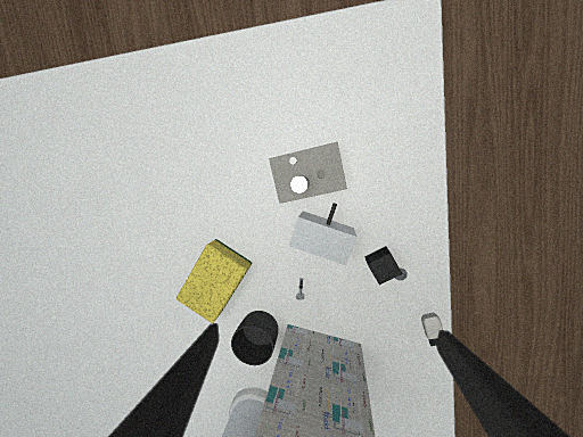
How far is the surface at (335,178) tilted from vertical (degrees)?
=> 90
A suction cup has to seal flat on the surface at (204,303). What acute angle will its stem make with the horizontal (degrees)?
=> 90
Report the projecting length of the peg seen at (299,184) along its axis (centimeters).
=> 3.3
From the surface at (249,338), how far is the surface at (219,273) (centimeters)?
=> 13.8
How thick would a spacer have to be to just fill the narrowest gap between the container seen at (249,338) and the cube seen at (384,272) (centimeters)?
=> 18.2
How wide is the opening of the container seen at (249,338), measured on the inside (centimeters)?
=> 6.4
